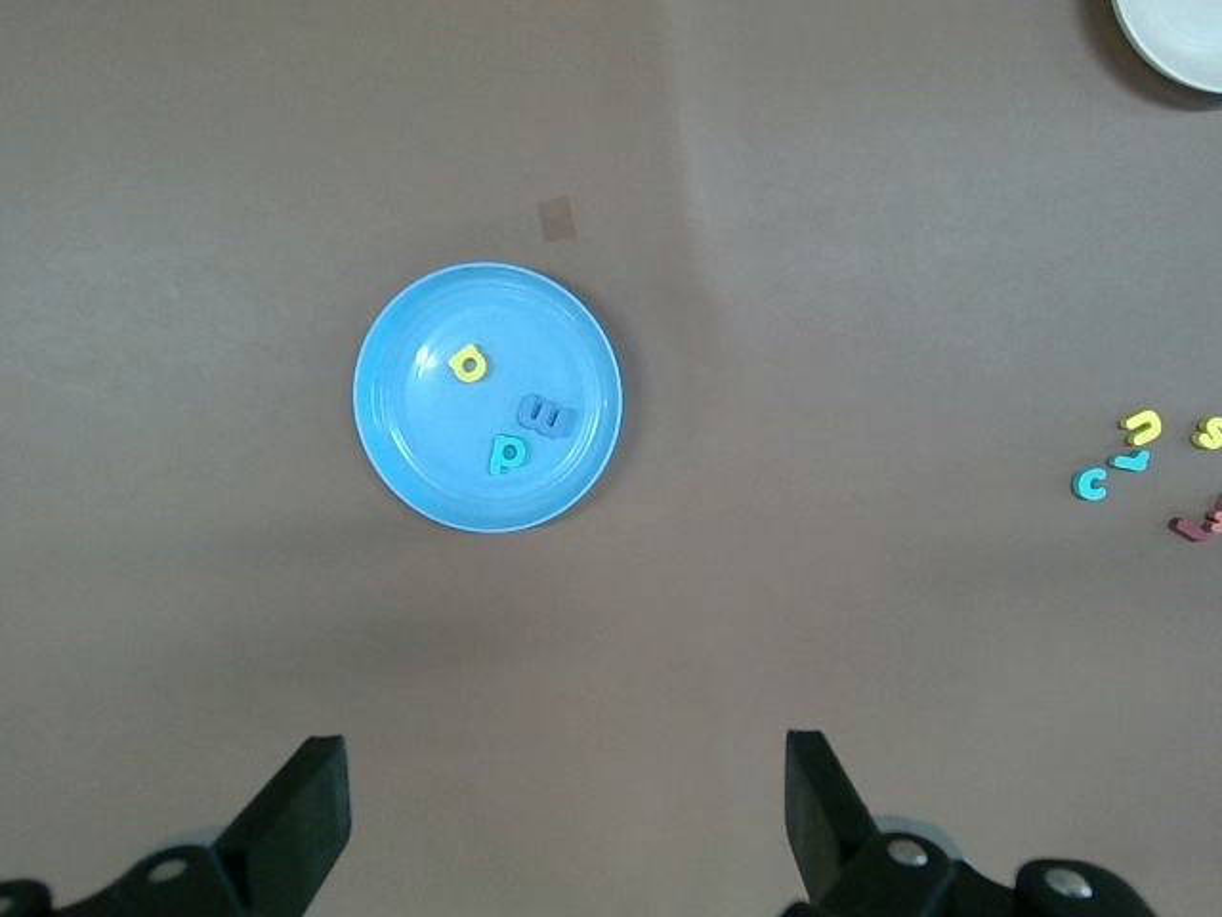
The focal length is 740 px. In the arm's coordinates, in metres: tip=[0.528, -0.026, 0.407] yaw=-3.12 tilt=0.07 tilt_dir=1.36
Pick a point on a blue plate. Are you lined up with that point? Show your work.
Blue plate: pixel (485, 390)
Spot straight below the gripper: (612, 464)
Error right in the picture ≈ -0.094 m
Error up in the picture ≈ 0.059 m
Picture right, in the arm's axes = (cos(yaw), sin(yaw)) = (cos(-3.12), sin(-3.12)) = (-1.000, -0.022)
Picture up, in the arm's axes = (-sin(yaw), cos(yaw)) = (0.022, -1.000)
Move = error right × picture right + error up × picture up = -0.094 × (-1.000, -0.022) + 0.059 × (0.022, -1.000) = (0.095, -0.057) m
Goal = tip + move = (0.528, -0.026) + (0.095, -0.057) = (0.623, -0.083) m
Length of the move = √(0.095² + (-0.057)²) = 0.111 m
Lined up (within 0.02 m)? 0.111 ≥ 0.02, so no
